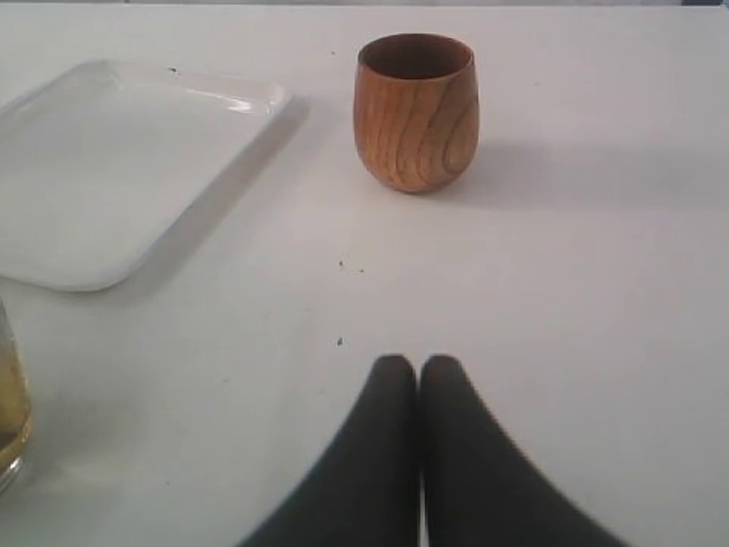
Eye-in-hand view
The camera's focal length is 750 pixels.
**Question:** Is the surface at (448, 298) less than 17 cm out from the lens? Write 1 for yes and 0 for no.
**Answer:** 0

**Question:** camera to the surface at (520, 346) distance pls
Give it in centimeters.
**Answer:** 35.1 cm

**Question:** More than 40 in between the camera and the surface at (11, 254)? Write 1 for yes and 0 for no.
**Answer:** 0

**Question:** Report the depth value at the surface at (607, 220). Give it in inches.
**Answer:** 16.8 in

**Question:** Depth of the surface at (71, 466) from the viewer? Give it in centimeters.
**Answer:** 30.7 cm

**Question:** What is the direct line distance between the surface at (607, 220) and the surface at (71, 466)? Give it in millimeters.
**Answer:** 300 mm

